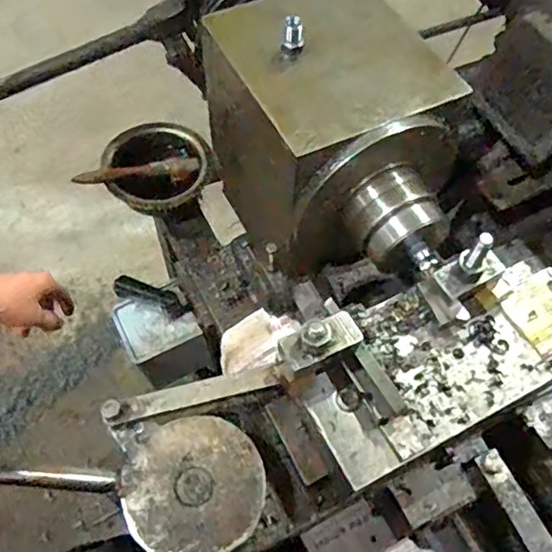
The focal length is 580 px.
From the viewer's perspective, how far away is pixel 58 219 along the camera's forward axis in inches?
66.94

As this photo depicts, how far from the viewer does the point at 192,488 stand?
0.411 m

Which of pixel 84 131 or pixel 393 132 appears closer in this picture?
pixel 393 132

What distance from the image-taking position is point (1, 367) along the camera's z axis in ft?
4.544

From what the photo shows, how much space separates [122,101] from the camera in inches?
73.05

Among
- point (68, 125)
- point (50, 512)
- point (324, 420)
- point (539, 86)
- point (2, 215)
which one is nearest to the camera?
point (324, 420)

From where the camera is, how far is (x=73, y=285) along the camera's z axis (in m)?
1.566

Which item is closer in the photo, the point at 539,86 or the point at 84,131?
the point at 539,86

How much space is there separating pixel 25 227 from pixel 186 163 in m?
1.127

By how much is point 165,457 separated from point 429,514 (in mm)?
200

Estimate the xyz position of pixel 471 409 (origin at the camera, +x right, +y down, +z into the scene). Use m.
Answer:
(0.140, 0.096, 0.413)

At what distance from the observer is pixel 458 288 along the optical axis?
421mm

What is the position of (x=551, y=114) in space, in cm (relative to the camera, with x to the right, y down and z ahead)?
(27.4, -16.1, 57.3)

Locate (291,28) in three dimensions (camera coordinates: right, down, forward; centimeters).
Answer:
(1.1, -18.6, 43.3)

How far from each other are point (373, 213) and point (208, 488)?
0.772ft

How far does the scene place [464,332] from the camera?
44.3cm

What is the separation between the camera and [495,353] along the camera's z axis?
17.13 inches

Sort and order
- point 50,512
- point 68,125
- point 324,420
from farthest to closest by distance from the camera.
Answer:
1. point 68,125
2. point 50,512
3. point 324,420

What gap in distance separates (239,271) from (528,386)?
0.370 meters

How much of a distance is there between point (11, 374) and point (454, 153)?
3.766 feet

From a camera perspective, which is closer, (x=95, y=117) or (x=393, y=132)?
(x=393, y=132)

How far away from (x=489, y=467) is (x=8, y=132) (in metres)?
1.773

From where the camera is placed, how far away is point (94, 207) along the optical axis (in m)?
1.682
